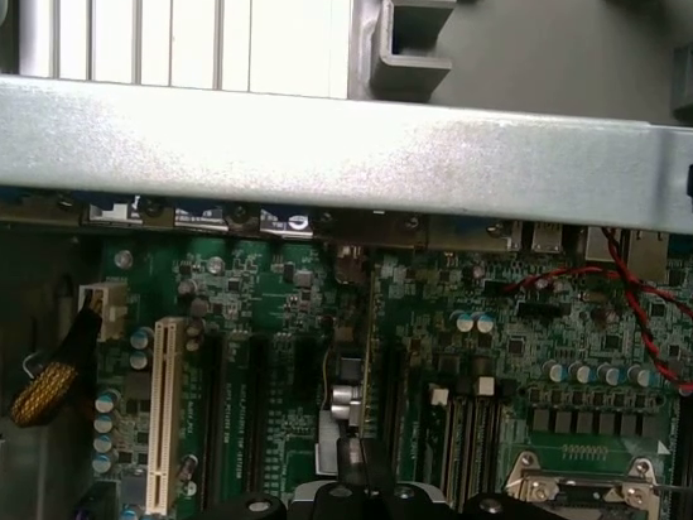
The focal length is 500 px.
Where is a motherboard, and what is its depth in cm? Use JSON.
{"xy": [492, 386], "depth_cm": 21.3}
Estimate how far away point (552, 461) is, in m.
0.233
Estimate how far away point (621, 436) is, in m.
0.233
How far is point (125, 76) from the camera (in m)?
0.238
